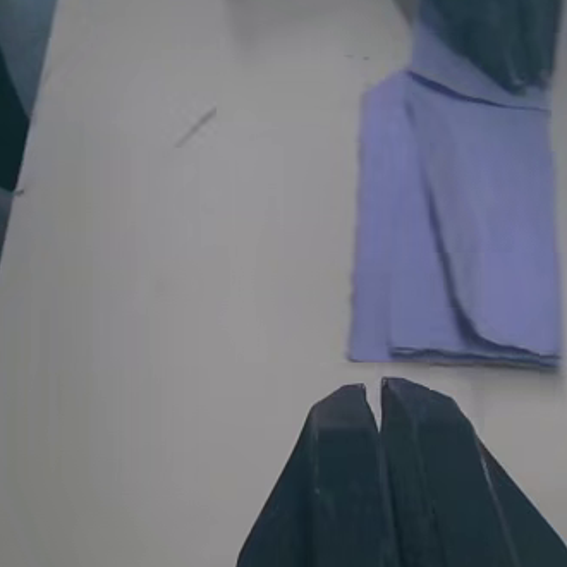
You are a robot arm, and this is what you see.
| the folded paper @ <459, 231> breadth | 4.4 centimeters. |
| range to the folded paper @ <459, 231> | 14.5 centimeters. |
